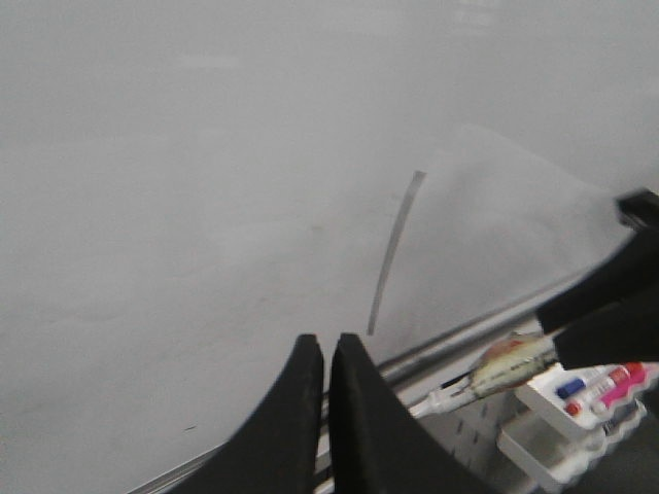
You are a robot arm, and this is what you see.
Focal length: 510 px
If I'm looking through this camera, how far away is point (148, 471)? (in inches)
10.5
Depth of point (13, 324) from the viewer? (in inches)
7.5
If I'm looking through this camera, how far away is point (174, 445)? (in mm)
270
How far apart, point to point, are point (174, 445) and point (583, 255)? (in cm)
41.4
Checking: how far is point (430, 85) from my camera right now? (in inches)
10.4
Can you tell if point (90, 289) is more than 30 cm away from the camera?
No
